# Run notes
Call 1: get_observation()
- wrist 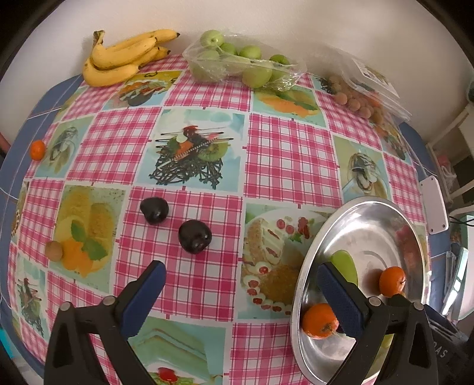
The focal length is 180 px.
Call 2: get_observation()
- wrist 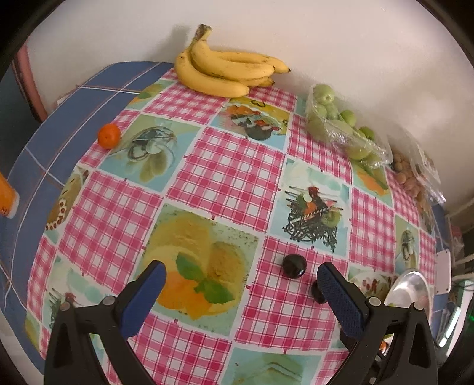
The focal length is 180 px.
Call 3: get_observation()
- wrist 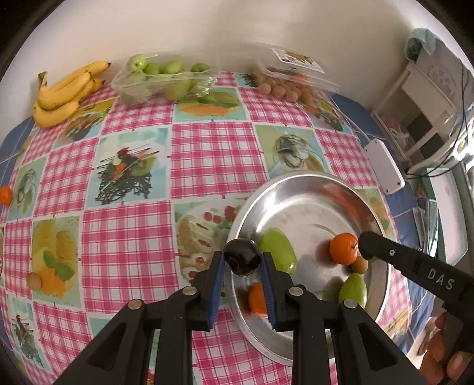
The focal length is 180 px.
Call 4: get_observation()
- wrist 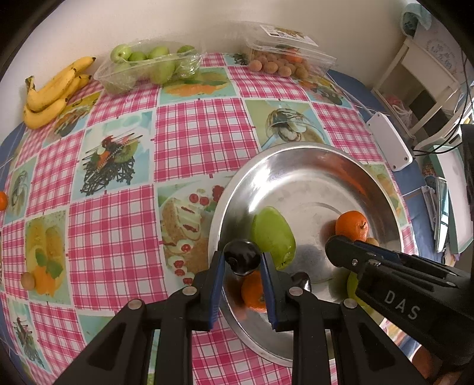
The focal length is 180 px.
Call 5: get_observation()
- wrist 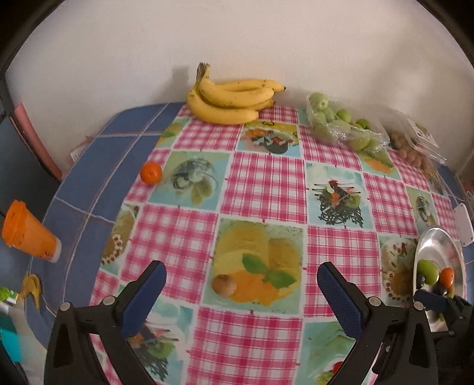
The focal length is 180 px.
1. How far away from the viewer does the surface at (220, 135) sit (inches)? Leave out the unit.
13.2
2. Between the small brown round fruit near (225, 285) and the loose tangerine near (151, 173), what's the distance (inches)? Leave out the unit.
7.9
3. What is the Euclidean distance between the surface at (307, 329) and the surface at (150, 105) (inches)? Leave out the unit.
25.0
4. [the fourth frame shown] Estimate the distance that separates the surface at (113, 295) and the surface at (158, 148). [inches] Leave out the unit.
6.6
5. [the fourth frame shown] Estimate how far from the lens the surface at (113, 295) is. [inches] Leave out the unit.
5.1
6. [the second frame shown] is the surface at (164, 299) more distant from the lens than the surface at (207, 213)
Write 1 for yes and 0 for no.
0
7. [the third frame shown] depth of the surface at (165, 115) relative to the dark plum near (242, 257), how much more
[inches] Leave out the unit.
4.8
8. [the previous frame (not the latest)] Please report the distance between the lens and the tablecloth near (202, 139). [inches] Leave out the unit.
7.8
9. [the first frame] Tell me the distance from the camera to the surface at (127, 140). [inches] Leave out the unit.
7.4
